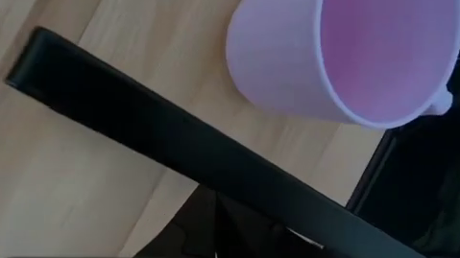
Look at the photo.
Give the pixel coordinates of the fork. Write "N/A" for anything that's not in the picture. N/A
